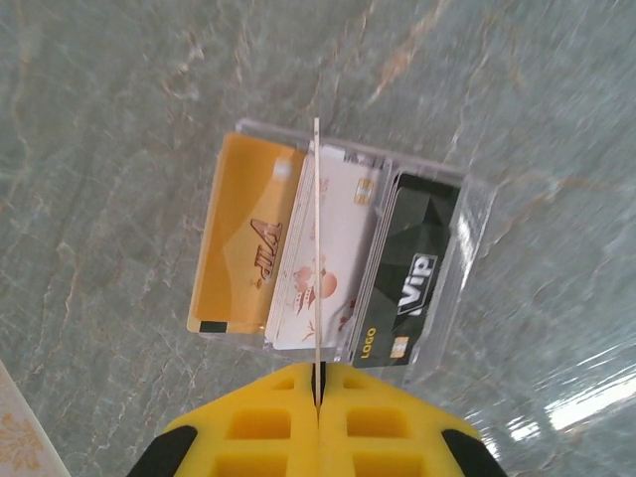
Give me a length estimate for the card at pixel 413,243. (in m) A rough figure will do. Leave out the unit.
0.09

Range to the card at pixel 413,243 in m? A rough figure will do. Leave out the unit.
0.18

